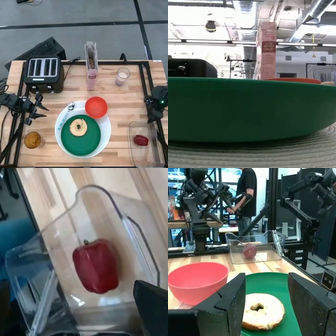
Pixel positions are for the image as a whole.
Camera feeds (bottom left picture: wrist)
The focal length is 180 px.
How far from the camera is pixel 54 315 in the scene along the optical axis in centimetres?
35.3

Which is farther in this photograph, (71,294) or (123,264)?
(71,294)

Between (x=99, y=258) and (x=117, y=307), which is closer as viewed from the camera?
(x=99, y=258)

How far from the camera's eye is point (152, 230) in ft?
0.85

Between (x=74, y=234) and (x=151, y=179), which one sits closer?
(x=151, y=179)

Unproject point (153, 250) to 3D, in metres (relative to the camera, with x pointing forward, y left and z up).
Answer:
(0.263, -0.094, 0.001)

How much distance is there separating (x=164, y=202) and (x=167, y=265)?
0.08 metres

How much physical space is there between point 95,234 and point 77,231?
0.04m

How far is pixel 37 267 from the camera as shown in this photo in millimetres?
366

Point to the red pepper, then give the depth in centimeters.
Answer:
[96,265], 26.0 centimeters

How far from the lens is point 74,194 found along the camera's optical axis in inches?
13.00

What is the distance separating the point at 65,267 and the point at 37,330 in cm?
13.6

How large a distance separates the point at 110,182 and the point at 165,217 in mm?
96

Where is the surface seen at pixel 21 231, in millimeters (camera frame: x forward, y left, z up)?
(836, 303, 102)

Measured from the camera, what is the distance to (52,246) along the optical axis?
39.4 cm

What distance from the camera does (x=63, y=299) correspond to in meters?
0.39

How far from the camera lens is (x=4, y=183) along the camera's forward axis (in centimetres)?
197.2

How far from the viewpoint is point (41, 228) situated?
1.336 feet
